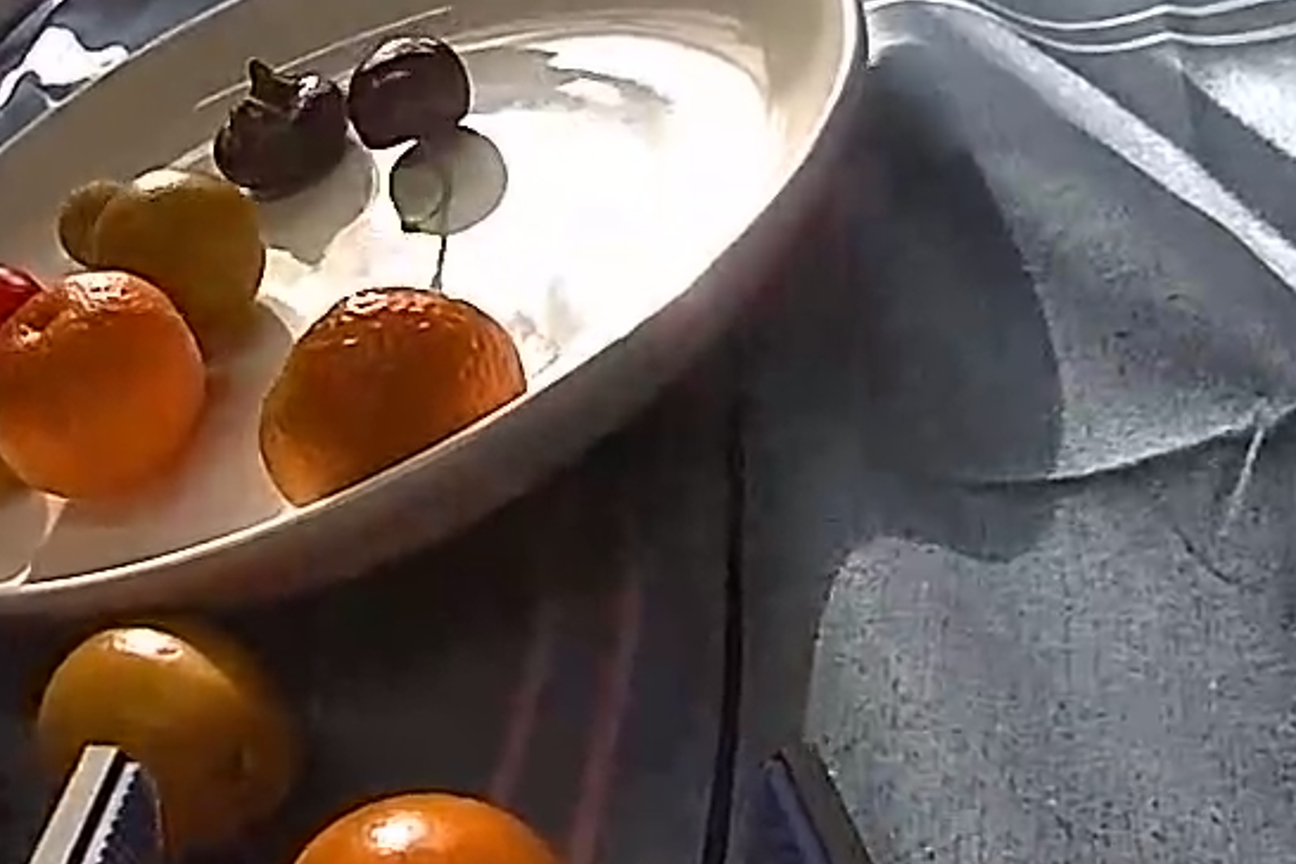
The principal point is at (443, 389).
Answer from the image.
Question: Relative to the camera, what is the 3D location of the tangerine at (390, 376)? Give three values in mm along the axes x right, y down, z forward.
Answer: [-10, -6, 219]

